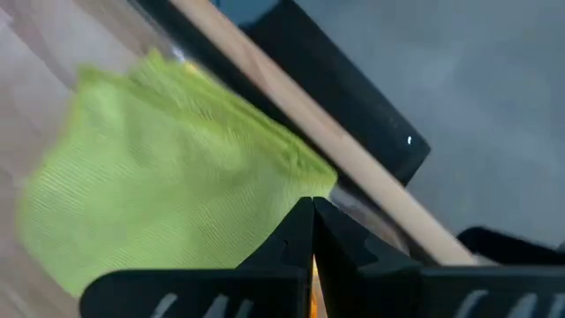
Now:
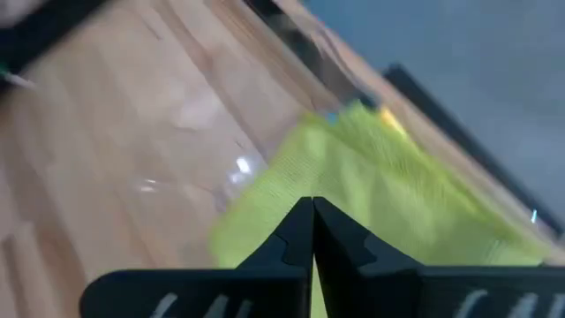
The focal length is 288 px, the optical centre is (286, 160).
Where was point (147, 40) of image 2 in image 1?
out of view
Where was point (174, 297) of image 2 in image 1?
on the gripper
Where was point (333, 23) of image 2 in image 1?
out of view
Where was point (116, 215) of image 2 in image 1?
out of view
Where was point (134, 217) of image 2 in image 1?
out of view
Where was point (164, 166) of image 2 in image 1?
out of view
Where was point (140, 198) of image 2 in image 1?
out of view
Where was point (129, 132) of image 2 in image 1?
out of view
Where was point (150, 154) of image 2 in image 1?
out of view
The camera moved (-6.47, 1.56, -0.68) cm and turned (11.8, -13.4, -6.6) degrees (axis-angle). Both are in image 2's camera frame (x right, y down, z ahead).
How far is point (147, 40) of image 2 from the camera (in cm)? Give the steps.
Match in image 1: out of view, so can't triangulate
Depth by eye ≈ 36.8 cm
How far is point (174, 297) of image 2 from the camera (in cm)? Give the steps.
Match in image 1: it moves with the camera, so can't triangulate
Depth by eye ≈ 3.6 cm
